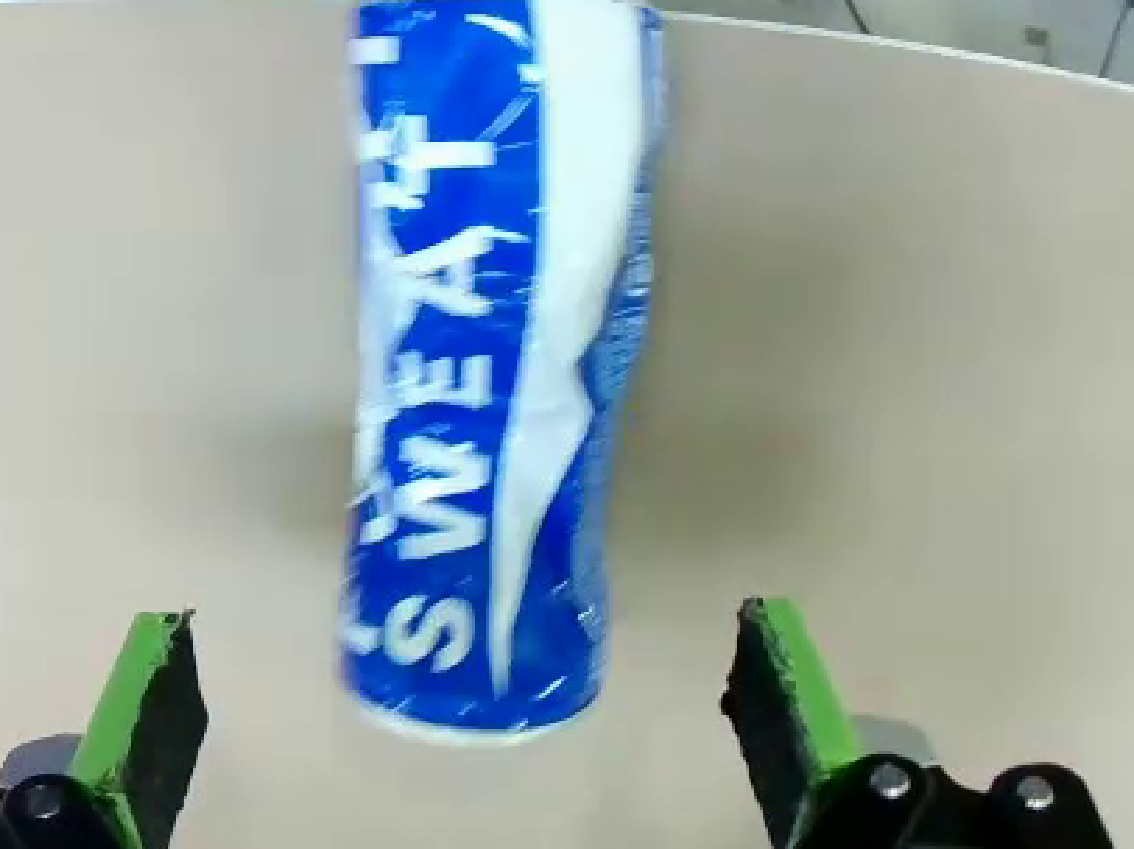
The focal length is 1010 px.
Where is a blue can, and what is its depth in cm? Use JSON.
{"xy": [509, 118], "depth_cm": 14.5}
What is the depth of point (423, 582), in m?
0.165
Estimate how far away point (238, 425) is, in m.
0.213
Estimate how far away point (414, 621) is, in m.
0.166
